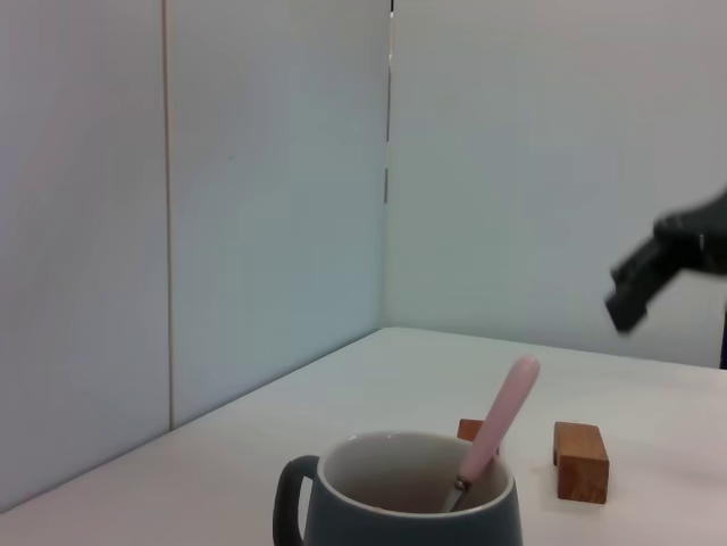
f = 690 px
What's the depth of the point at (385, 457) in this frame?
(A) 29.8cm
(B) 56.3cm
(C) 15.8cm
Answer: (A) 29.8cm
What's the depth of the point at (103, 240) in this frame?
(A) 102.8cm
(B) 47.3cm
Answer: (B) 47.3cm
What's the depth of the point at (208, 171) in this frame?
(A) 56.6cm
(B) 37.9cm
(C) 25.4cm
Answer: (A) 56.6cm
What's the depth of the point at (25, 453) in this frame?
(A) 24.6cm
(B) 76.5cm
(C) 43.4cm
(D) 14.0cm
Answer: (C) 43.4cm
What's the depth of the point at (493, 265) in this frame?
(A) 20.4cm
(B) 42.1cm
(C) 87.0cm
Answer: (C) 87.0cm
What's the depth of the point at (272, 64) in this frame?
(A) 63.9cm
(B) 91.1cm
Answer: (A) 63.9cm
